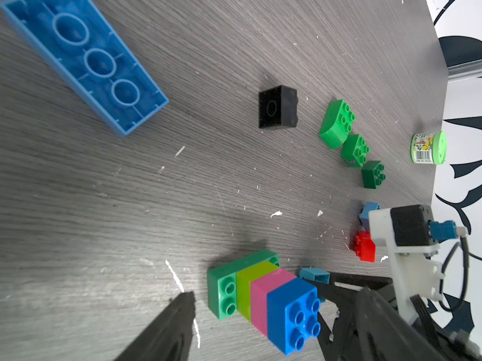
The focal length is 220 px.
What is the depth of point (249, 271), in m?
0.18
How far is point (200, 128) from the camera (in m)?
0.17
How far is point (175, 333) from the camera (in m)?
0.09
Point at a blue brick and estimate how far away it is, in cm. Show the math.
Location: (54, 14)
Edges: (57, 73), (113, 29)
Size in pixels = sqrt((113 - 57)**2 + (73 - 29)**2) = 71 px
Actual size ~ 3.3 cm
Depth = focal length * actual size / size in pixels = 220 * 3.3 / 71 = 10.2 cm
